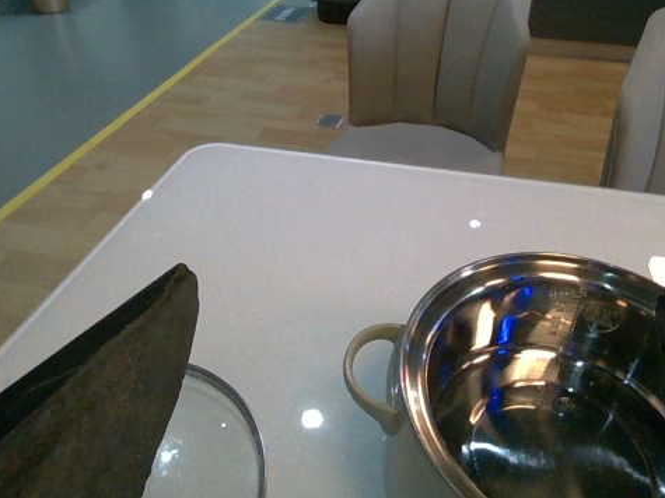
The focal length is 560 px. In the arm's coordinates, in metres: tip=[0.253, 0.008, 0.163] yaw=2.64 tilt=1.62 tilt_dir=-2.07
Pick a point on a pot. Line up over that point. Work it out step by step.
Pot: pixel (557, 388)
Going straight down, the gripper lands: below the picture
Gap right in the picture ~ 0.144 m
Gap up in the picture ~ 0.227 m
Picture right, in the arm's axes = (cos(yaw), sin(yaw)) = (cos(2.64), sin(2.64)) = (-0.877, 0.481)
Picture up, in the arm's axes = (-sin(yaw), cos(yaw)) = (-0.481, -0.877)
Move = gap right * picture right + gap up * picture up = 0.144 * (-0.877, 0.481) + 0.227 * (-0.481, -0.877) = (-0.235, -0.130) m
New position = tip + move = (0.253, 0.008) + (-0.235, -0.130) = (0.018, -0.122) m
Length of the move = sqrt((-0.235)**2 + (-0.130)**2) = 0.269 m
Lined up already (within 0.02 m)? 0.269 >= 0.02, so no
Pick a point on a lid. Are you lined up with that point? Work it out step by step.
Lid: pixel (214, 444)
Going straight down, the gripper lands: below the picture
Gap right in the picture ~ -0.124 m
Gap up in the picture ~ 0.213 m
Picture right, in the arm's axes = (cos(yaw), sin(yaw)) = (cos(2.64), sin(2.64)) = (-0.877, 0.481)
Picture up, in the arm's axes = (-sin(yaw), cos(yaw)) = (-0.481, -0.877)
Move = gap right * picture right + gap up * picture up = -0.124 * (-0.877, 0.481) + 0.213 * (-0.481, -0.877) = (0.006, -0.246) m
New position = tip + move = (0.253, 0.008) + (0.006, -0.246) = (0.259, -0.238) m
Length of the move = sqrt(0.006**2 + (-0.246)**2) = 0.246 m
Lined up (within 0.02 m)? 0.246 >= 0.02, so no
